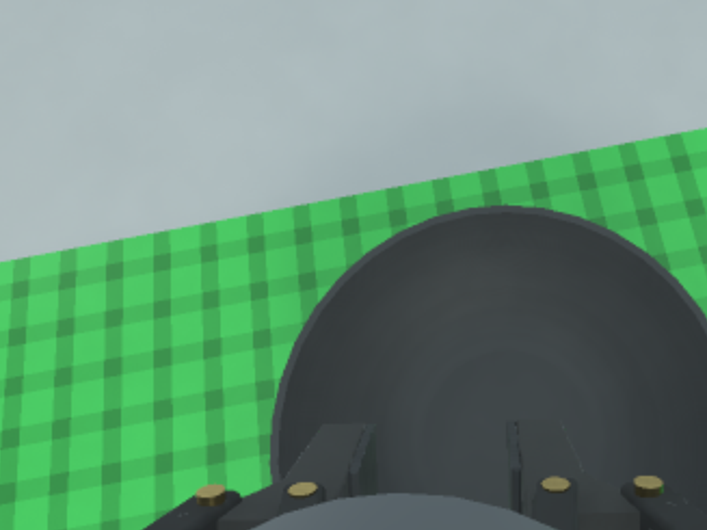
Checking: how far is the bowl at (511, 351) from my camera right now? About 12.0in.
Measured from the camera, is the spot at pixel (370, 338) farther than the spot at pixel (422, 113)? True or false? False.
How far into the scene is the spot at pixel (126, 83), counting from the camera? About 15.5in.
Assess if the spot at pixel (96, 381) is at a larger distance from the camera than the spot at pixel (606, 290). True or false? True.
i need the depth for the spot at pixel (375, 269) About 11.5in.
Between the bowl at (511, 351) and the spot at pixel (375, 269), how far is it? About 2.6in.
